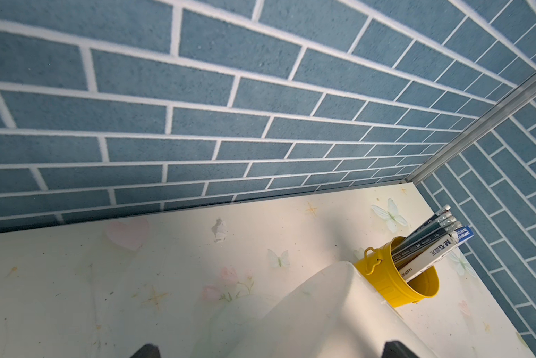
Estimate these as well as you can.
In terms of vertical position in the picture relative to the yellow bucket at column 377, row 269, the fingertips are further down.
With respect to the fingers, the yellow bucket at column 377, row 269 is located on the right.
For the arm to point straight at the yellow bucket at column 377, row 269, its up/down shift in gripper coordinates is 15.0 centimetres down.
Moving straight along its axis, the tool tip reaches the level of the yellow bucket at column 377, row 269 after 22.8 centimetres.
